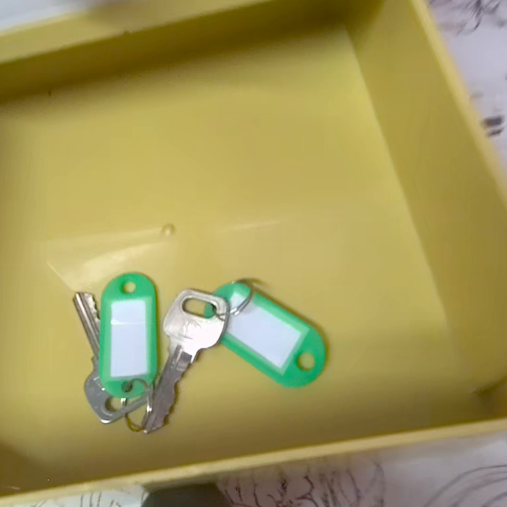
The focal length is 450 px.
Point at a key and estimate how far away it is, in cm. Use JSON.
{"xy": [192, 332], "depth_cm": 16.8}
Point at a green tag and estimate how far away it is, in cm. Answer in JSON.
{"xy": [130, 352], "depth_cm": 16.8}
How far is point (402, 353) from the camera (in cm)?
15.6
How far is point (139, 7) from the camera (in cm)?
14.5
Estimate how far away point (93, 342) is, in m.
0.18
